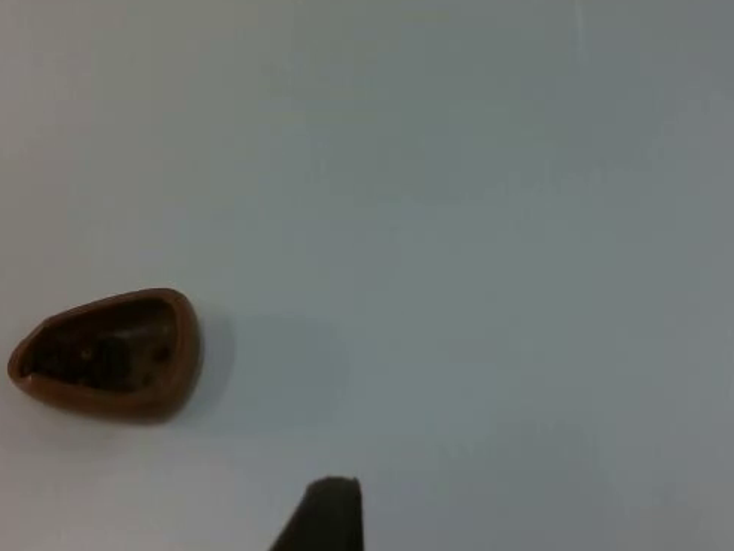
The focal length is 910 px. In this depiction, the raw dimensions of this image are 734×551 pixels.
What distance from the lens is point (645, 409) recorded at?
17.41 inches

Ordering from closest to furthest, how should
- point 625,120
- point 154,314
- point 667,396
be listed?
point 667,396, point 154,314, point 625,120

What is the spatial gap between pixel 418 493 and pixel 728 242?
0.766 ft

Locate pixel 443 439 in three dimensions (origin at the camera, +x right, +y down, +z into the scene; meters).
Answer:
(0.037, 0.080, 0.441)

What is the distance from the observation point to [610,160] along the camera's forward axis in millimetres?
562

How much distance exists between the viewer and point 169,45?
67.8 cm

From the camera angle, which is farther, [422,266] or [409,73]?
[409,73]

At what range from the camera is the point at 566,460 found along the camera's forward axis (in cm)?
42.8

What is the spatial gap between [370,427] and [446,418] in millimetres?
38

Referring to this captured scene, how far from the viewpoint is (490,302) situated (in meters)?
0.495

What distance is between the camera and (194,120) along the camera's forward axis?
619 mm

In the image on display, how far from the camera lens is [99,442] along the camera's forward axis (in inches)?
17.99

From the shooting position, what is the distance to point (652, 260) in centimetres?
50.6

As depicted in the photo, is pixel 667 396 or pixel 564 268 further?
pixel 564 268

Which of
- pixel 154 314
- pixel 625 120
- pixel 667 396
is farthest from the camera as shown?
pixel 625 120

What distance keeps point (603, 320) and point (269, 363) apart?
179 mm

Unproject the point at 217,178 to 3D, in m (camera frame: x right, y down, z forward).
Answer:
(-0.094, -0.061, 0.578)

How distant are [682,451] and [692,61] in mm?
309

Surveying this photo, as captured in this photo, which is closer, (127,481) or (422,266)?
(127,481)

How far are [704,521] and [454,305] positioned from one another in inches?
6.61

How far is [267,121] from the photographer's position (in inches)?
24.10

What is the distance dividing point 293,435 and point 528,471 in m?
0.116

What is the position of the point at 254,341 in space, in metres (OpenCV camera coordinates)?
(-0.061, 0.035, 0.490)
